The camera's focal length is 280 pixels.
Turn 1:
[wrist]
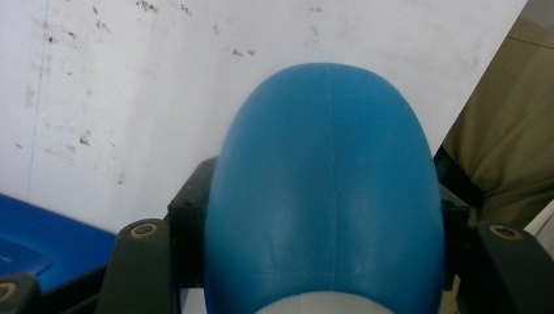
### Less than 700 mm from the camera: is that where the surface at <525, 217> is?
Yep.

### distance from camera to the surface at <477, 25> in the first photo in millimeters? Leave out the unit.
192

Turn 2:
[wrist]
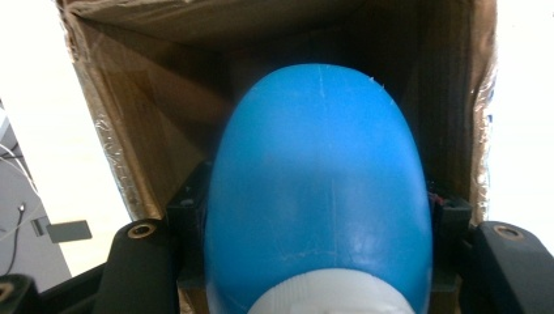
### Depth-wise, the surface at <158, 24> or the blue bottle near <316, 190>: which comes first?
blue bottle near <316, 190>

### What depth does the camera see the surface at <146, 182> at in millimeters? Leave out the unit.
87

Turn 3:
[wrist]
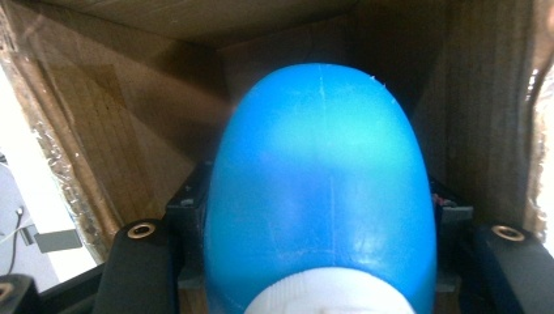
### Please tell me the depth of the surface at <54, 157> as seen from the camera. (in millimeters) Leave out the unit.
61

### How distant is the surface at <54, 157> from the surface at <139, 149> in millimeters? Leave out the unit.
28

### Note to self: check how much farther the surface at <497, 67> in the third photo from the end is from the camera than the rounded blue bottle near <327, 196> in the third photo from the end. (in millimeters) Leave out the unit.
242

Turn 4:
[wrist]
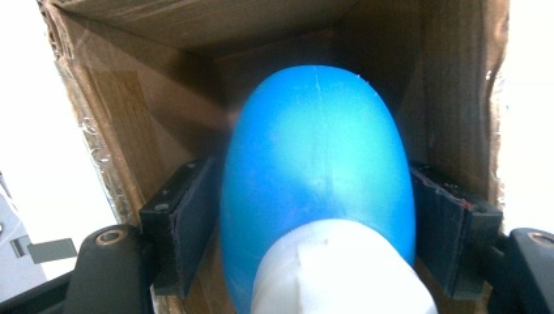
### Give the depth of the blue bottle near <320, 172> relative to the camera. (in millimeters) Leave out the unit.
68

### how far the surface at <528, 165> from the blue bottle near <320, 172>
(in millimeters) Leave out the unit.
274

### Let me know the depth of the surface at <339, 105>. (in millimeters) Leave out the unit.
74

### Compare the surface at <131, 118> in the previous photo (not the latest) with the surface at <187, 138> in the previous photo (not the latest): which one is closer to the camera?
surface at <131, 118> in the previous photo (not the latest)

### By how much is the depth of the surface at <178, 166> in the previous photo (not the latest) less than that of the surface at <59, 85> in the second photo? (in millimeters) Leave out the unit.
143

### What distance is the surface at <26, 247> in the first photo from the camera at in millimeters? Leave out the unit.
212

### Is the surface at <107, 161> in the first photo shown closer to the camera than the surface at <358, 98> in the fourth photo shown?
Nope.

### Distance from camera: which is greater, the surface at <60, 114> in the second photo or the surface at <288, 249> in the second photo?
surface at <60, 114> in the second photo

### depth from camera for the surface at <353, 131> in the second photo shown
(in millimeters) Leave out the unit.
71

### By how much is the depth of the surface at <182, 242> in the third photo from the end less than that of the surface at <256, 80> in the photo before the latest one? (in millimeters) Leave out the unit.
139

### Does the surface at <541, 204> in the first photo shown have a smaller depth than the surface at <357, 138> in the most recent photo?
Nope.

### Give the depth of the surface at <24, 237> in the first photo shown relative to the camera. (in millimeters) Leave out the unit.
219

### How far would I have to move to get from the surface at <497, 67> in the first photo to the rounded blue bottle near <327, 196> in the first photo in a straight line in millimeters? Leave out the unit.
351

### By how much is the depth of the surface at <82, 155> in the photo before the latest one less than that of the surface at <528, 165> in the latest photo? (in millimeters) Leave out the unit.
181

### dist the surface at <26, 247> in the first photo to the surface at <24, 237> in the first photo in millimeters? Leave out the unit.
13

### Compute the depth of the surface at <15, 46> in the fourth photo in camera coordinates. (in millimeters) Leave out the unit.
236

